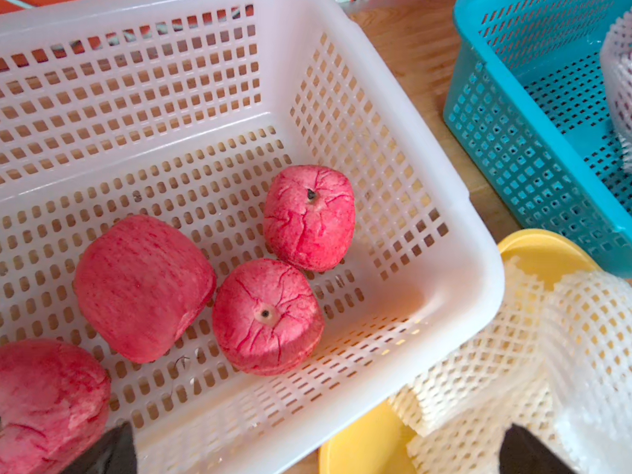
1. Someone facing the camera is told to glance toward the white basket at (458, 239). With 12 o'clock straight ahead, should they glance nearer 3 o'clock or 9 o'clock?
9 o'clock
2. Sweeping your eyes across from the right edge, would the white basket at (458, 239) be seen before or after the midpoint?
Before
